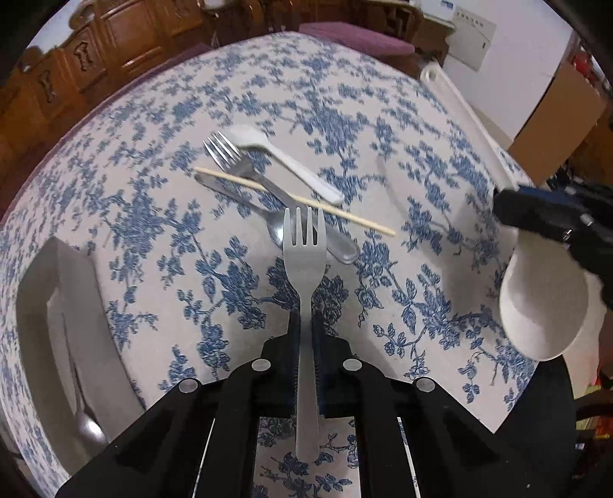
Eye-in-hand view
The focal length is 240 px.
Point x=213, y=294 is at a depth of 161 millimetres.
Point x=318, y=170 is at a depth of 203 millimetres.
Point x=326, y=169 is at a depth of 204 millimetres.
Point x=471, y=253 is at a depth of 175 millimetres.
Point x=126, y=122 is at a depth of 258 millimetres.
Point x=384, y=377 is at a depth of 72 millimetres.
